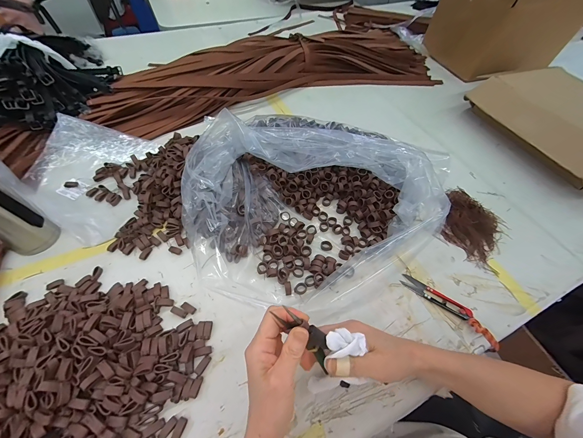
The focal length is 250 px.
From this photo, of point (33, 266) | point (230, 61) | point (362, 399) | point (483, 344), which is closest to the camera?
point (362, 399)

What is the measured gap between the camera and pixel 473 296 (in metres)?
0.401

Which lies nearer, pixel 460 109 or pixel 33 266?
pixel 33 266

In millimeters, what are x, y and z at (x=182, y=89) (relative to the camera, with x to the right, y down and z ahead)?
(-264, -315, 603)

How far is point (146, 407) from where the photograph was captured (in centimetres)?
29.9

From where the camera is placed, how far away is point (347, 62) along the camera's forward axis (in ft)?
2.379

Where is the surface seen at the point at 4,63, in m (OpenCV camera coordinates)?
(-0.584, -0.317, 0.505)

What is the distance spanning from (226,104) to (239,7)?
75.9cm

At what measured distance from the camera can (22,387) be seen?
0.291 m

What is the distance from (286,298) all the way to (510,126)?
67.7 cm

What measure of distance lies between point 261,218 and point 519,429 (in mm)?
432

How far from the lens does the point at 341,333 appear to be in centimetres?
25.9

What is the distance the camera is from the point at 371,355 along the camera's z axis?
256 millimetres

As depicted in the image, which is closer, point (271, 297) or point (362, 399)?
point (362, 399)

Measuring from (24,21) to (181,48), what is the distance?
0.797 metres

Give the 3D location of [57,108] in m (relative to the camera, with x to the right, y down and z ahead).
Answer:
(-0.524, -0.247, 0.554)

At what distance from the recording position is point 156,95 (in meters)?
0.587

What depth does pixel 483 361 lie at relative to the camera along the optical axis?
29.8 centimetres

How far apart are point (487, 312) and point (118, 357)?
532 mm

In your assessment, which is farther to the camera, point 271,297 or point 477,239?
point 477,239

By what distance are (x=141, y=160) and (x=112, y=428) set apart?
17.99 inches

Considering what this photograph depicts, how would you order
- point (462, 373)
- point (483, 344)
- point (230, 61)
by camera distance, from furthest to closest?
1. point (230, 61)
2. point (483, 344)
3. point (462, 373)

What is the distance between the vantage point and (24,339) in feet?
1.068
